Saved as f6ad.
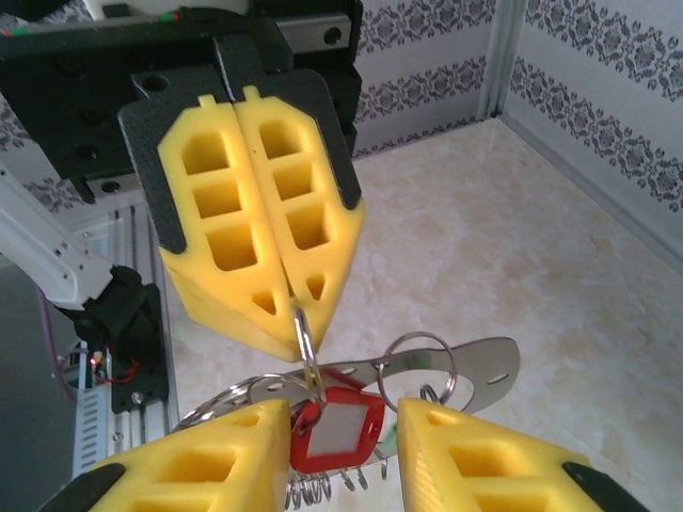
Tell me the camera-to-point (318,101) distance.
Around 0.11 m.
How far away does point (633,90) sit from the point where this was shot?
Around 0.61 m.
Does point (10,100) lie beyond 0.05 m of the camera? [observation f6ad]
Yes.
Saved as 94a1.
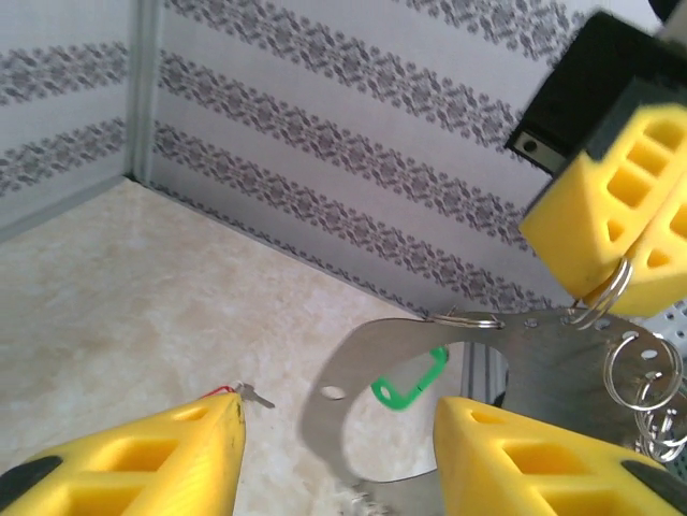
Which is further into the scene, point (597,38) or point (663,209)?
Point (597,38).
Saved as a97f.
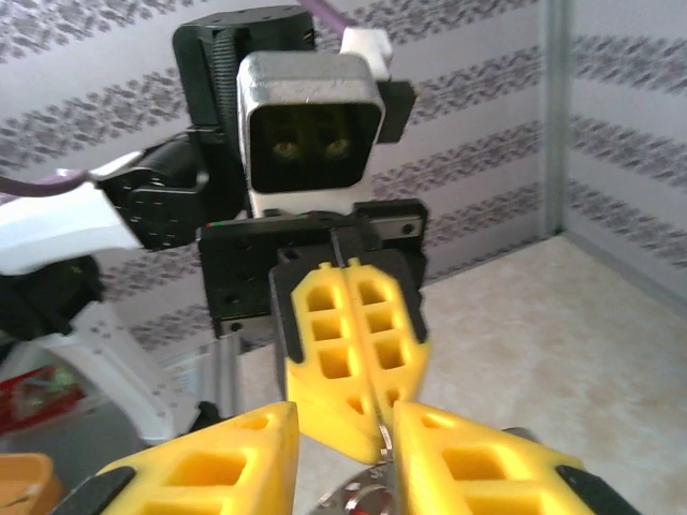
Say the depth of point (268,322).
Around 0.20 m.
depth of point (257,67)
Around 0.13 m.
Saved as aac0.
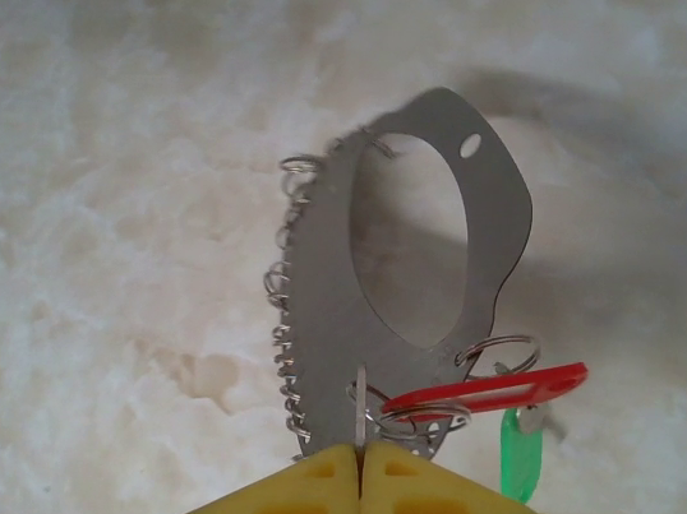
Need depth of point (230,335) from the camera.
Around 0.26 m.
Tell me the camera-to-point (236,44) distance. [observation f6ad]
Around 0.11 m.
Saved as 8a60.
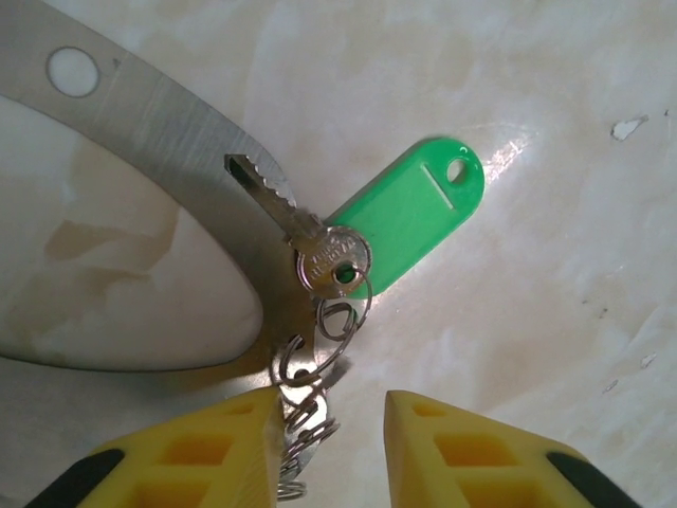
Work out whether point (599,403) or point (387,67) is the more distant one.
Point (599,403).
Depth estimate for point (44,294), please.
Around 0.09 m.
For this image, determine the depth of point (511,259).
Around 0.12 m.
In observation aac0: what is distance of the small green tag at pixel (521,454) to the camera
Around 0.18 m.
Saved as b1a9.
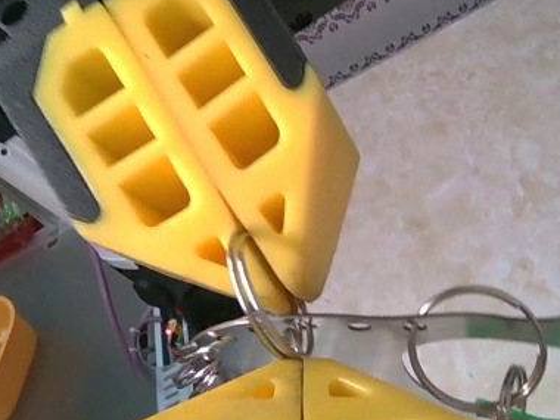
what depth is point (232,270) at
Around 0.10 m.
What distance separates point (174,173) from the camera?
Around 0.11 m.
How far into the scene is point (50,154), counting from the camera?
Around 0.11 m.
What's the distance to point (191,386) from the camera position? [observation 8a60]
Around 0.10 m.
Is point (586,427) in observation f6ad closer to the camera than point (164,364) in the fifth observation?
No.
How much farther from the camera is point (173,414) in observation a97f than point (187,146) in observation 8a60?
0.41 m.
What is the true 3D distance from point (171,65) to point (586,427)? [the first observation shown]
Around 0.54 m.
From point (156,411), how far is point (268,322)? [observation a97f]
Around 0.37 m.
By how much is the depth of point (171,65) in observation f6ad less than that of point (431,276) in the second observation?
0.69 m.
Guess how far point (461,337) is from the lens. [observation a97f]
Around 0.73 m.
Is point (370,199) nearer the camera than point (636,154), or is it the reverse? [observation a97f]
Point (370,199).
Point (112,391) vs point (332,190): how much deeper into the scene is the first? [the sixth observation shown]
Around 0.55 m.
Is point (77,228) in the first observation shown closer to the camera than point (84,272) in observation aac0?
No.
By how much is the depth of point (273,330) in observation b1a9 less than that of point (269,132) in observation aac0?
0.19 m.
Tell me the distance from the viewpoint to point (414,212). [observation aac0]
Around 0.24 m.
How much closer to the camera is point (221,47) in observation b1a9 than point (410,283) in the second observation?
0.73 m.
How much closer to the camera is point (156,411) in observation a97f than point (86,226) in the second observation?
0.20 m.
